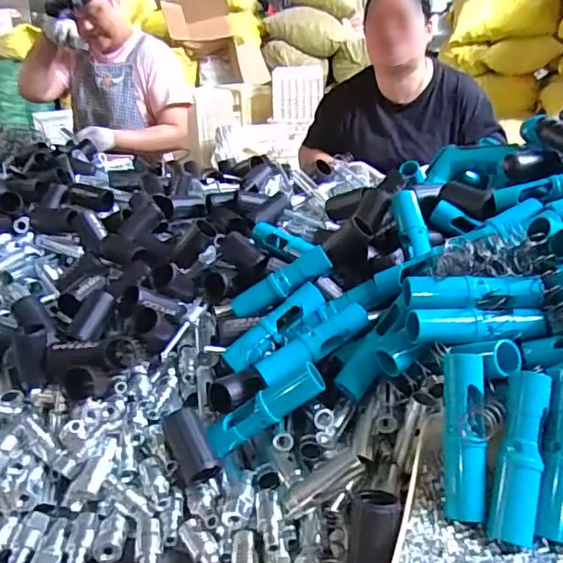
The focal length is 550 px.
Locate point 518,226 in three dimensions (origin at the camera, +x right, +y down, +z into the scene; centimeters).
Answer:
(24.7, -5.8, 56.8)

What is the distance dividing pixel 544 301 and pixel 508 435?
143 millimetres

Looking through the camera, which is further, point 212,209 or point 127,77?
point 127,77

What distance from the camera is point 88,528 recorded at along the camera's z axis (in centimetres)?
44.7

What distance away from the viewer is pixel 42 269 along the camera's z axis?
0.722 metres

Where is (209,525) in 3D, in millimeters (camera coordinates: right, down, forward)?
(-59, 199, 445)

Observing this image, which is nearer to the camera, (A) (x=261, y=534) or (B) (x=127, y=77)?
(A) (x=261, y=534)

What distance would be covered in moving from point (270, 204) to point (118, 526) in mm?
425

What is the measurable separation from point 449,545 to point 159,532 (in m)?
0.226

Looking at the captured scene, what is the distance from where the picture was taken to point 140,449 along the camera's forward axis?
1.662 feet

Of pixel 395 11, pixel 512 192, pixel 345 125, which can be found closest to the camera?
pixel 512 192

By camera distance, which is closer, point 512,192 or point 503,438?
point 503,438

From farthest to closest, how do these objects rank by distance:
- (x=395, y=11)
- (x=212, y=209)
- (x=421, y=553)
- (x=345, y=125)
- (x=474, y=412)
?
(x=345, y=125), (x=395, y=11), (x=212, y=209), (x=474, y=412), (x=421, y=553)

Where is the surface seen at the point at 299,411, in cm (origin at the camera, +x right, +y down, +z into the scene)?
(1.7, 12.4, 52.0)

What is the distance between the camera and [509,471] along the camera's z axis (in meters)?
0.389

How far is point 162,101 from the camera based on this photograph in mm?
1690

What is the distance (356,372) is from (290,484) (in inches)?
4.47

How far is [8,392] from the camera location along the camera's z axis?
0.562 meters

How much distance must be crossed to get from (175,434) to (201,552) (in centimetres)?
10.1

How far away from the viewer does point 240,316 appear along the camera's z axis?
1.990ft

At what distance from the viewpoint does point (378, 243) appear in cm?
65.9

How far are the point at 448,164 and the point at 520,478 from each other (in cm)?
48.5

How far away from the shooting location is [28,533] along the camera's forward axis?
44.4cm
